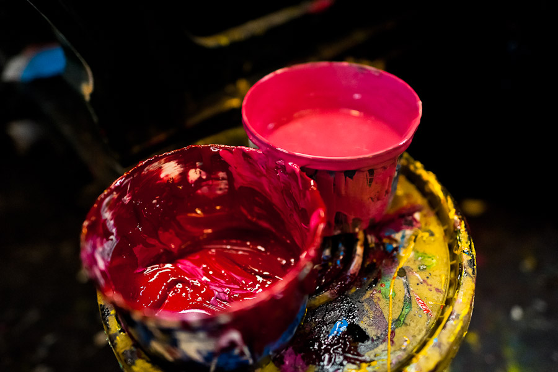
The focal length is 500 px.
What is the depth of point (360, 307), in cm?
23.7
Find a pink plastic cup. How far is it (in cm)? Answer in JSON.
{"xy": [337, 132], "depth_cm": 26.7}
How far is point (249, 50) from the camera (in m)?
0.37
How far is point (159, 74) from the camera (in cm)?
32.4
